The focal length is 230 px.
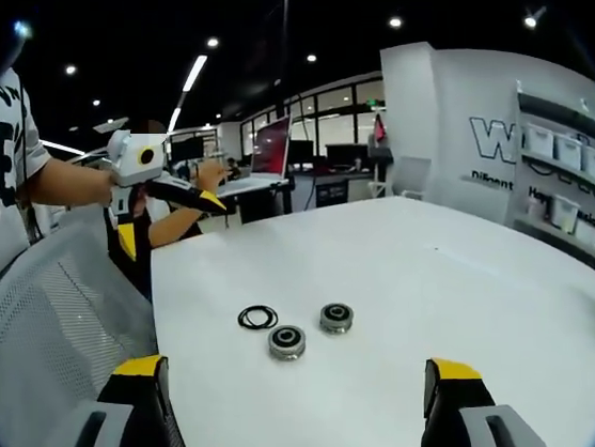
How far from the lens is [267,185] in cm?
74.9

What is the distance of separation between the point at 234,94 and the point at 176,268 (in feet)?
15.057

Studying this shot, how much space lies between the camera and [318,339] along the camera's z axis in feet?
0.791

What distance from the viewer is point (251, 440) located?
11.9 centimetres

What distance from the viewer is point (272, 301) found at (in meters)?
0.321

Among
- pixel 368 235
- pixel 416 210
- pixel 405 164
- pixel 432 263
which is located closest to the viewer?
pixel 432 263

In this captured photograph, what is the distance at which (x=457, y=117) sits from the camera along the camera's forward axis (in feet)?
5.798

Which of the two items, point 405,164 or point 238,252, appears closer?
point 238,252

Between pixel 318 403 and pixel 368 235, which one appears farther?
pixel 368 235

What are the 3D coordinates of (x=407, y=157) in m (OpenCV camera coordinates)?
(1.155, -0.723, 2.136)

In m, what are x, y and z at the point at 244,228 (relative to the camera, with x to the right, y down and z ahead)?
(-0.162, 0.013, 0.677)

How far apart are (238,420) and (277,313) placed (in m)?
0.161

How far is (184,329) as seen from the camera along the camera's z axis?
0.251 m

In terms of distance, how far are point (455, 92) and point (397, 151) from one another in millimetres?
1038

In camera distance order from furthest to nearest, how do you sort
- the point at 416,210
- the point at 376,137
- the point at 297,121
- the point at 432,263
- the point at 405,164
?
the point at 297,121 → the point at 376,137 → the point at 405,164 → the point at 416,210 → the point at 432,263

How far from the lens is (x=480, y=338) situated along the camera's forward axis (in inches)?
7.86

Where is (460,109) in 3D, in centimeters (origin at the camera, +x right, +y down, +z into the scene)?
(171.1, -127.5, 171.8)

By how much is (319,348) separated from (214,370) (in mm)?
122

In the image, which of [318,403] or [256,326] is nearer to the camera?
[318,403]

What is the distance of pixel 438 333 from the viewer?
0.747 ft

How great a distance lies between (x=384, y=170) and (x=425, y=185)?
72.0 cm

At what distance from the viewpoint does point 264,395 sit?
0.549 ft

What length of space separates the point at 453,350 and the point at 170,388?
328mm
